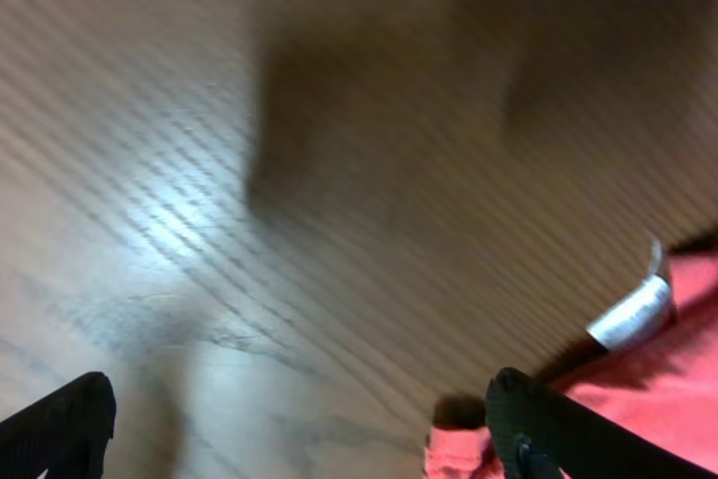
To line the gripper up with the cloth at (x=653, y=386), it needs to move 12.7 centimetres right.
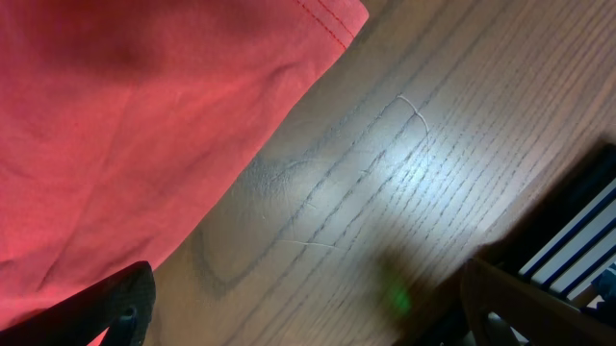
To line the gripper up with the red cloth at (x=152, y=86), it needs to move 8.1 centimetres left.
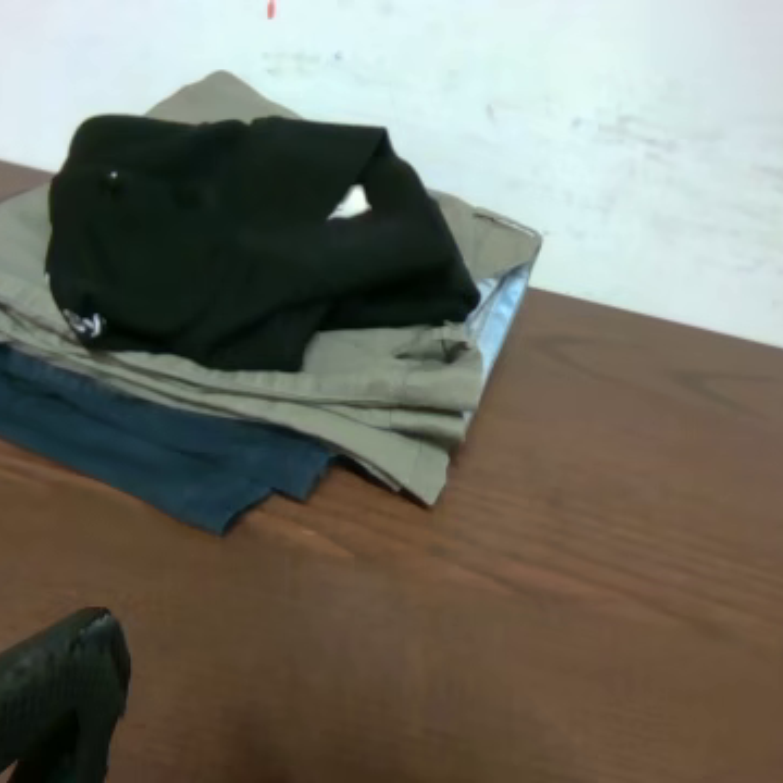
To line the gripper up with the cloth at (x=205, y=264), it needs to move 12.1 centimetres left.
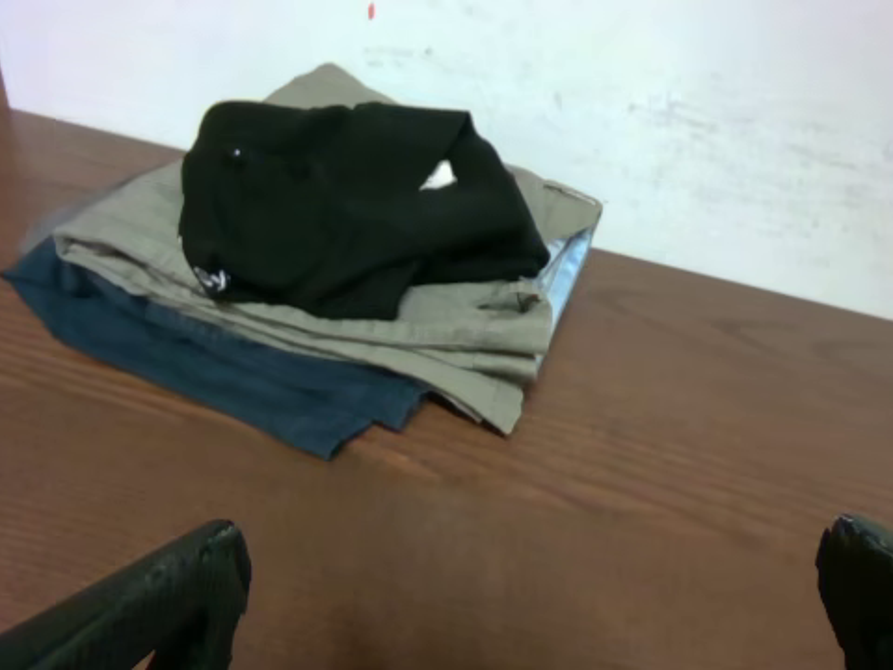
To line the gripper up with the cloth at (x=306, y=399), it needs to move 12.4 centimetres left.
